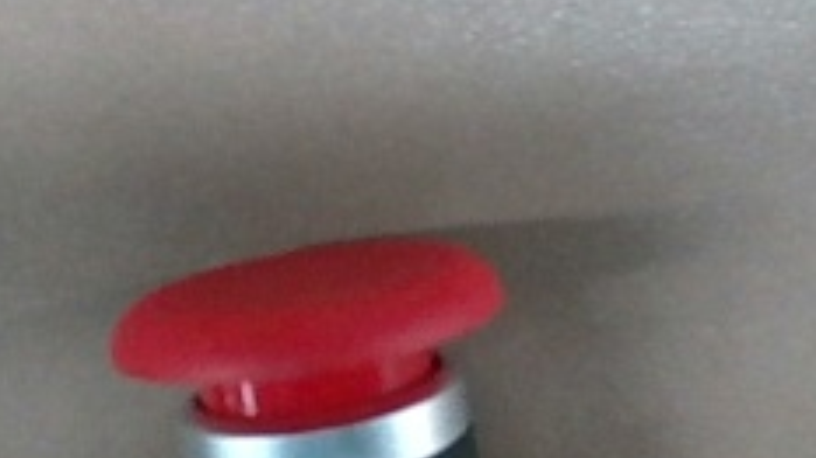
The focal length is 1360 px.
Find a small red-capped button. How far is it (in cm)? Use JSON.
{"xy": [299, 340], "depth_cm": 13.0}
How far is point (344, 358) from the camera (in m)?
0.131
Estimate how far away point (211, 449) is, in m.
0.133
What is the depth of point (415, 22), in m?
0.152
